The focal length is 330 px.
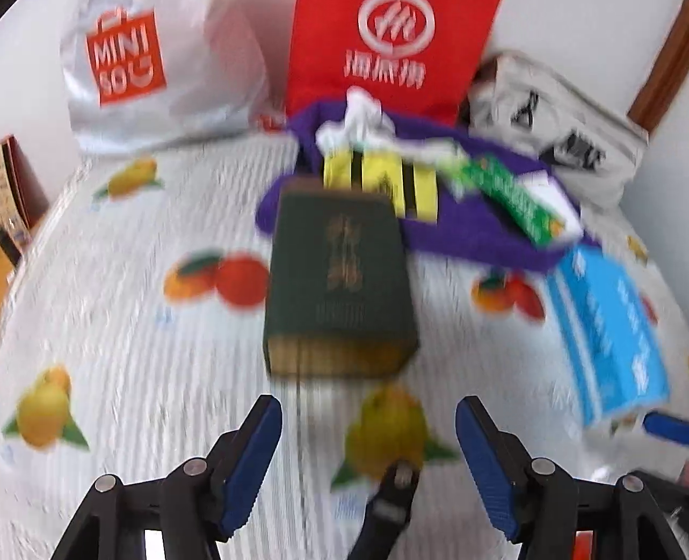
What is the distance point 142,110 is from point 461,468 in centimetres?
41.8

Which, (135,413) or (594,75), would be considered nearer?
(135,413)

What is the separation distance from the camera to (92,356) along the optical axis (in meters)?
0.180

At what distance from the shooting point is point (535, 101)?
14.26 inches

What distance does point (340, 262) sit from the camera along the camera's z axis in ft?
0.585

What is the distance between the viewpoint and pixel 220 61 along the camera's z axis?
257 millimetres

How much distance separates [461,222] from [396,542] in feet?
0.922

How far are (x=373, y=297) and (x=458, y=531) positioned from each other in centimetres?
15.3

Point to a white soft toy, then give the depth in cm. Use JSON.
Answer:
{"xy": [358, 118], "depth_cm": 31.0}

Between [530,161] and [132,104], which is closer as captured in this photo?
[132,104]

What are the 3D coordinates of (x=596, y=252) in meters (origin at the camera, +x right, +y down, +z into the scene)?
(0.240, -0.034, 0.249)

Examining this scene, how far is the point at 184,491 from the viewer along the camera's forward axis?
0.197ft

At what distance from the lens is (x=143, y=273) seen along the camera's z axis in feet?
0.746

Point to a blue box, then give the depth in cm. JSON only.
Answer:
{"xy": [611, 336], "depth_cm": 19.5}

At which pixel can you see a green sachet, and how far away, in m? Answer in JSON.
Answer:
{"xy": [509, 196], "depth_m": 0.315}

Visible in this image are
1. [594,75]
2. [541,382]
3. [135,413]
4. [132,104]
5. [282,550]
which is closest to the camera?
[282,550]

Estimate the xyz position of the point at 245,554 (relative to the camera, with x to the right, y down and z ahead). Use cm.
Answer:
(-5.8, 14.6, 12.7)

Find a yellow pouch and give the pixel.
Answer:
[380, 183]

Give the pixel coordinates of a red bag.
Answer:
(391, 24)

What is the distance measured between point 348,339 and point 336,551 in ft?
0.400

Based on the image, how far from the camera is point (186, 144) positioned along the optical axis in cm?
33.5

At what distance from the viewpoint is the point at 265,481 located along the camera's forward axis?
0.157 meters

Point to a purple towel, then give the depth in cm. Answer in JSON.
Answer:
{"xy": [461, 234], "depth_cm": 25.6}
